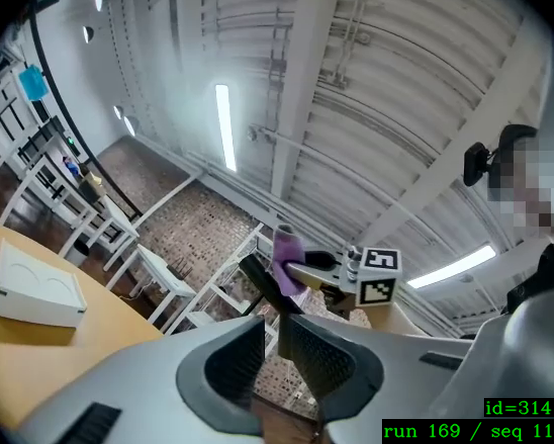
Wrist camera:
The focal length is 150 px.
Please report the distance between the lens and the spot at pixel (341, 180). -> Roughly 202 cm
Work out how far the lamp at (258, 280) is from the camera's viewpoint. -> Roughly 32 cm
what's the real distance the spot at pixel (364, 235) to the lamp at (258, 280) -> Roughly 230 cm
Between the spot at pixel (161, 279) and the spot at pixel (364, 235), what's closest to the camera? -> The spot at pixel (161, 279)
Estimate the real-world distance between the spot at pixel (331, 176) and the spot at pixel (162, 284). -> Roughly 250 cm
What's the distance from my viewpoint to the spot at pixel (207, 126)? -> Roughly 260 cm
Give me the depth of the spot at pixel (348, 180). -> Roughly 195 cm
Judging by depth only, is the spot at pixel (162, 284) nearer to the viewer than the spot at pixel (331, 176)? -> Yes
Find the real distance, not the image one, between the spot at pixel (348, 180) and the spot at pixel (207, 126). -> Roughly 273 cm
